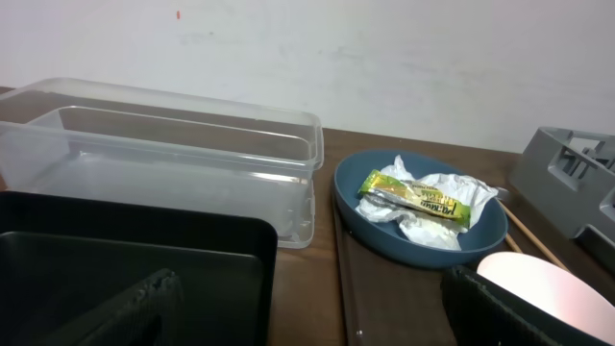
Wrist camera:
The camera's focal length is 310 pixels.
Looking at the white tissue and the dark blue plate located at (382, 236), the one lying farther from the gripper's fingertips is the white tissue.
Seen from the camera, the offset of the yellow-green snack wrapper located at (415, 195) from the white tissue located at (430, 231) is 0.4 centimeters to the left, 3.9 centimeters up and 3.8 centimeters forward.
